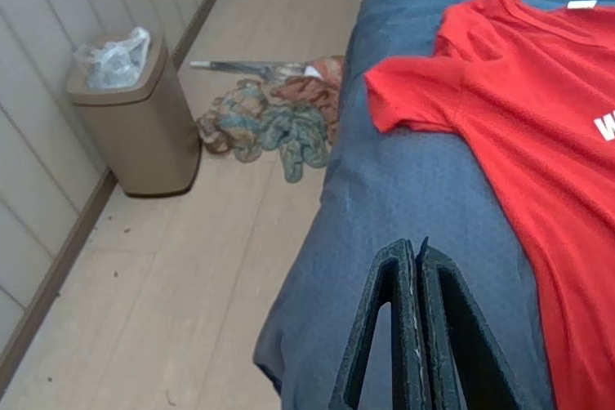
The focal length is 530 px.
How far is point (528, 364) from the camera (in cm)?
40.7
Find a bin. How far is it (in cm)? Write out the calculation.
Position in the image: (136, 122)
Endpoints: (96, 145), (187, 104)
Span in pixels = √((187 − 96)² + (145 − 104)²) = 100 px
Real span ≈ 22.8 cm
Depth = focal length × real span ÷ span in pixels = 530 × 22.8 ÷ 100 = 120.8 cm
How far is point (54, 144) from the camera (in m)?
1.13
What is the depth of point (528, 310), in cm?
40.7
